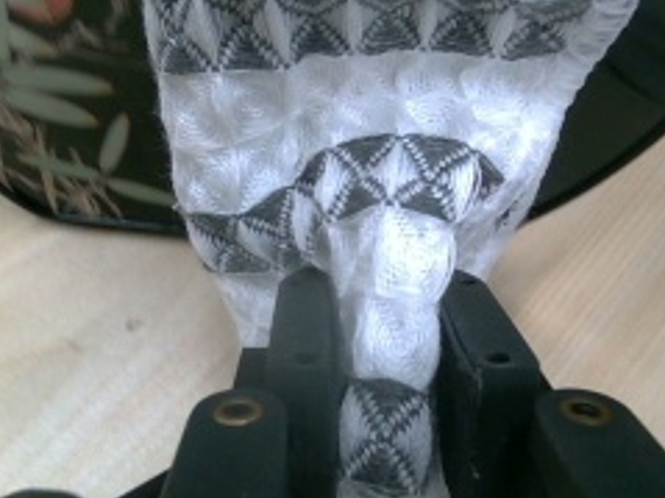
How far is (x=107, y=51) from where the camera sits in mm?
114

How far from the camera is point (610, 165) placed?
14.2cm

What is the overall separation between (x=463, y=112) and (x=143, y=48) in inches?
2.47

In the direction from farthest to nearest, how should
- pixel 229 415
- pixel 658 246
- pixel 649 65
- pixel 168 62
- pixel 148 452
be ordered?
pixel 658 246 → pixel 148 452 → pixel 649 65 → pixel 168 62 → pixel 229 415

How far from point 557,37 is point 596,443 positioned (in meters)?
0.053

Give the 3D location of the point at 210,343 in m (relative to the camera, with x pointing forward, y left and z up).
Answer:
(0.156, 0.032, -0.025)

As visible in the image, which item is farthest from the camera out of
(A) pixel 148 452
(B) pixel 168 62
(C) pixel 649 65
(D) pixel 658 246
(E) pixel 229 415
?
(D) pixel 658 246

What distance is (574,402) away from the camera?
0.222 feet

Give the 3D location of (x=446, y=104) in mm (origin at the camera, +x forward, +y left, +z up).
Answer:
(84, -16, 20)

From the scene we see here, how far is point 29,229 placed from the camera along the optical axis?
16.1 cm

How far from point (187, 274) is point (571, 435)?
0.120 meters

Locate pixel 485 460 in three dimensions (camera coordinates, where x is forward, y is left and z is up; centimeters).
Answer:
(7.2, -1.8, -2.5)

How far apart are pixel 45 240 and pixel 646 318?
0.573 ft

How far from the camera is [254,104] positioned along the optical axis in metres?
0.087

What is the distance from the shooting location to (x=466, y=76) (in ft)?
0.276

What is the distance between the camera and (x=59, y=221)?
0.509ft

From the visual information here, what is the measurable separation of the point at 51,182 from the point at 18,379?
49 mm

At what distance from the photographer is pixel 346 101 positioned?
0.085 metres

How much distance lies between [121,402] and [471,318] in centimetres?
9.9

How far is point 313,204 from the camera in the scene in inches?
3.36

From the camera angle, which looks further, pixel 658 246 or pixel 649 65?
pixel 658 246

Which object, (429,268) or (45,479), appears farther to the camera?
(45,479)

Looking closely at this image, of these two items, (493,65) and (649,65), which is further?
(649,65)
